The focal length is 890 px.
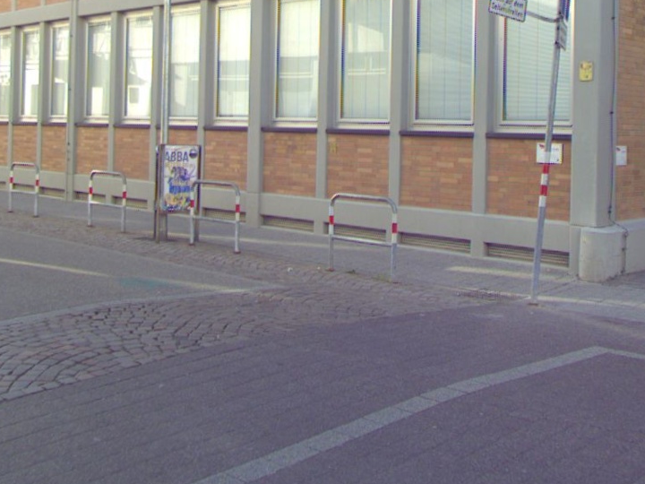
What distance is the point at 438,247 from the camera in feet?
36.7

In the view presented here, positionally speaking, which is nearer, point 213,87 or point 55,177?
point 213,87

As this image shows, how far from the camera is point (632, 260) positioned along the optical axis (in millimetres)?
9980

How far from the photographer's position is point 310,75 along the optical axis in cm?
1251

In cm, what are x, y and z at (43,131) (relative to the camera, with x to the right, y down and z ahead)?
(-560, -210, 1732)

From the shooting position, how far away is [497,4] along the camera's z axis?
8097mm

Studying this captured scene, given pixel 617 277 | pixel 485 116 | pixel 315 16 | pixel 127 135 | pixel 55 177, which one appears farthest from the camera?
pixel 55 177

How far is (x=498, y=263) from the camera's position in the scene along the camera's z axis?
10288 millimetres

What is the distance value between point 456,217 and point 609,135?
2059 mm

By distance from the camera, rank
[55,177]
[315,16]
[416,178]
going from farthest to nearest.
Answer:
[55,177] → [315,16] → [416,178]

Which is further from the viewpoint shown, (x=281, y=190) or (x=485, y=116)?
(x=281, y=190)

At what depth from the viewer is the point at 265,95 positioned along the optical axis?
12999 mm

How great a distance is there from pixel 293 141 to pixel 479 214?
3.12 m

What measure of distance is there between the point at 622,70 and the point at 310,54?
4.40 meters

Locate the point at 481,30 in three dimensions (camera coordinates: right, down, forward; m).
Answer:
(1.88, -2.42, 10.54)

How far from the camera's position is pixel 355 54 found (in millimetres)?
12026

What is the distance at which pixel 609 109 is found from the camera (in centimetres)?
976

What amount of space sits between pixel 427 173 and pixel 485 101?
3.85ft

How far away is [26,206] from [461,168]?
8.01 metres

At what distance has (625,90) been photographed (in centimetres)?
1022

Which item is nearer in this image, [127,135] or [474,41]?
[474,41]

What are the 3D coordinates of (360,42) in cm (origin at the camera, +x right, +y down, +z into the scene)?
(52, -259, 1194)

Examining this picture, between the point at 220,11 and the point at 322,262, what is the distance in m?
5.44
